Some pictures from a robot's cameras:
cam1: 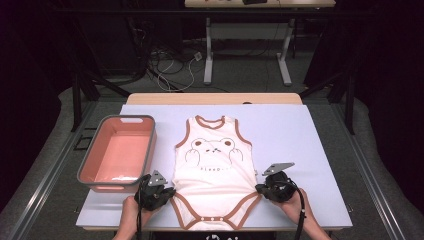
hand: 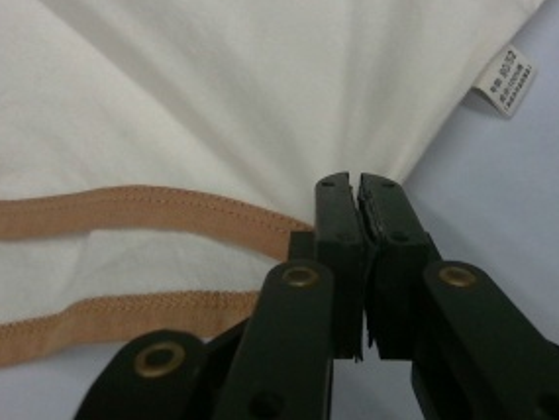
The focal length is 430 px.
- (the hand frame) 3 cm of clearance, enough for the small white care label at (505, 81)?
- Yes.
